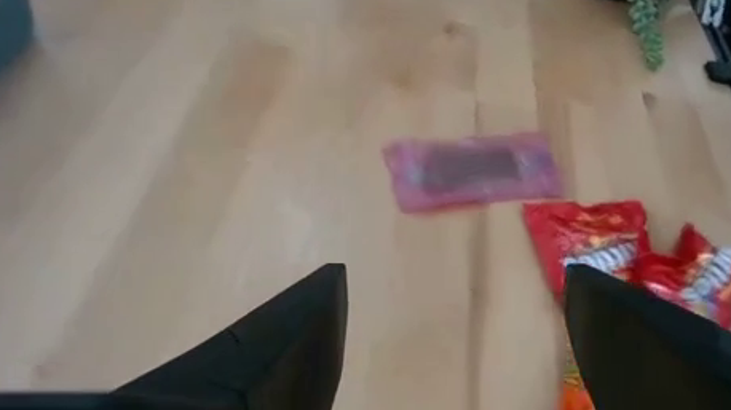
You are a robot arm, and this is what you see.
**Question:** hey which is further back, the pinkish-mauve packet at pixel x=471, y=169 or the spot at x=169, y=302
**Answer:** the pinkish-mauve packet at pixel x=471, y=169

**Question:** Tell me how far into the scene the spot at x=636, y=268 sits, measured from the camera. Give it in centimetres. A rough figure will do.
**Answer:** roughly 29 centimetres

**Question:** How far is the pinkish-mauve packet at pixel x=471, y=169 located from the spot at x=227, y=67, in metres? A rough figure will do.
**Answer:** roughly 0.18 metres

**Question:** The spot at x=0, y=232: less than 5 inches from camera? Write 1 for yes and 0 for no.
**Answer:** 0

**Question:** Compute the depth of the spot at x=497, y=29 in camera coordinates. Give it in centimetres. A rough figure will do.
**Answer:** roughly 44 centimetres

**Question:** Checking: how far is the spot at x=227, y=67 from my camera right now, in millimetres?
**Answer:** roughly 371 millimetres

